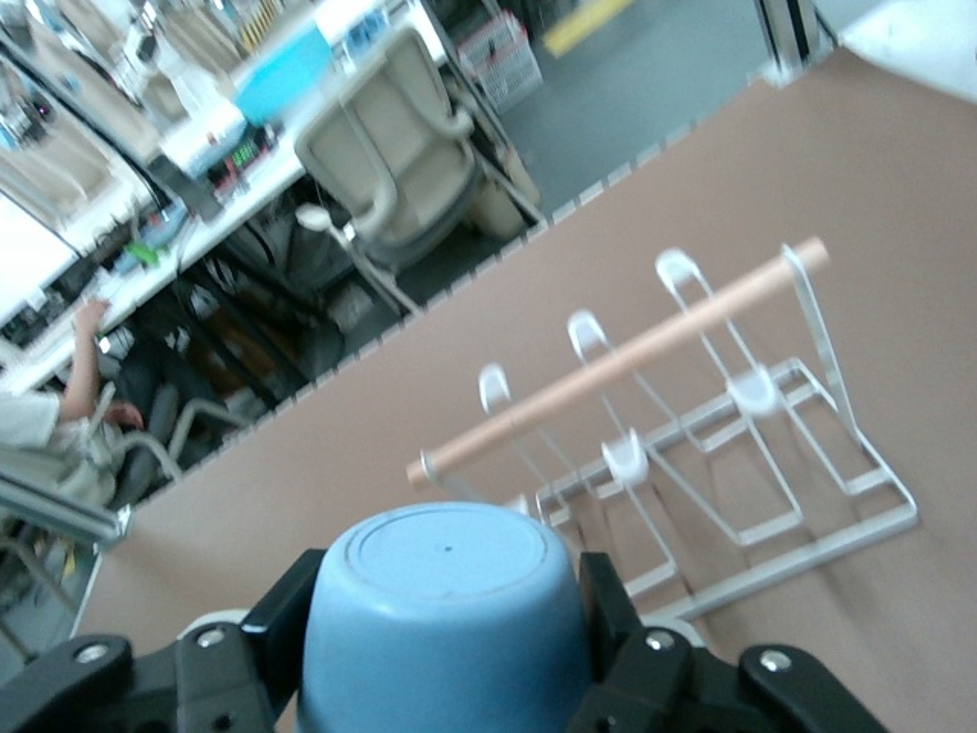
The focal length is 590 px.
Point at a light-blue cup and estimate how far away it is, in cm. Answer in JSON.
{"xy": [446, 629], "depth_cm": 10.4}
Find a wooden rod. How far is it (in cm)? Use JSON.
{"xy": [774, 275], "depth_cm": 28.7}
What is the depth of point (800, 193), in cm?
54.1
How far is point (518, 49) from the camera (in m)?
2.93
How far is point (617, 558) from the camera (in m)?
0.43
